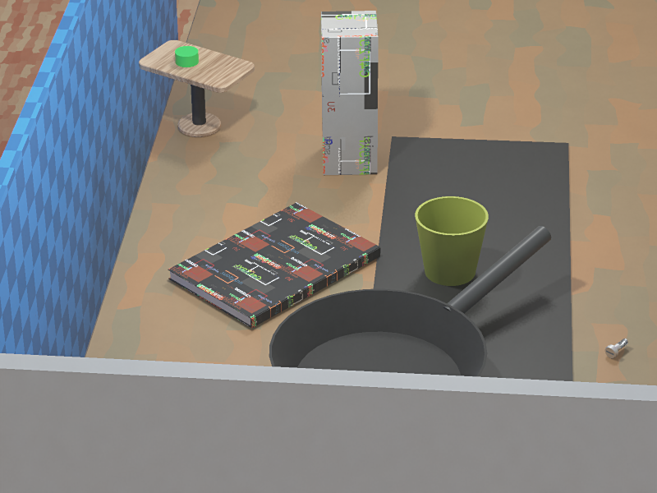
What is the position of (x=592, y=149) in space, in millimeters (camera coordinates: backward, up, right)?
(-2809, 127, 346)

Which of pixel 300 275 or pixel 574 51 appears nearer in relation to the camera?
pixel 300 275

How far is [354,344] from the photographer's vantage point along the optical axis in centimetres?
243.2

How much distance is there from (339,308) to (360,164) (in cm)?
35.4

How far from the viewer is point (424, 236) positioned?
8.229 feet

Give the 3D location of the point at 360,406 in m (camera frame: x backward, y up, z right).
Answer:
(-1.665, -0.124, 0.025)

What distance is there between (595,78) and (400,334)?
0.69m

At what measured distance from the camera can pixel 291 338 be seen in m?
2.40

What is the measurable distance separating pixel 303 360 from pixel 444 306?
0.563 ft

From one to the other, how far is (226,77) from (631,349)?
680 mm

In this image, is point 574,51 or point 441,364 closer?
point 441,364

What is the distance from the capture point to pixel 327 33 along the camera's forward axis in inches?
104.73

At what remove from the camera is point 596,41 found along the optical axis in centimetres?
306.8

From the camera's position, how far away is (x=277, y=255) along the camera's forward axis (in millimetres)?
2571

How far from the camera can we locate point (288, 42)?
120.97 inches

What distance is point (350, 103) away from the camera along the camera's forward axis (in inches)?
106.42

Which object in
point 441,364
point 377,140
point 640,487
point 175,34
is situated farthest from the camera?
point 175,34
